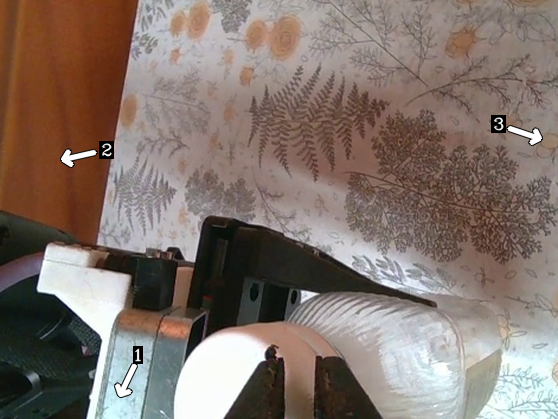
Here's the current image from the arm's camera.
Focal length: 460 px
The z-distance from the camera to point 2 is 0.690 meters.
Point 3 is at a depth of 0.275 meters.
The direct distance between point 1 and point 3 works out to 0.266 meters.
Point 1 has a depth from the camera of 0.137 meters.
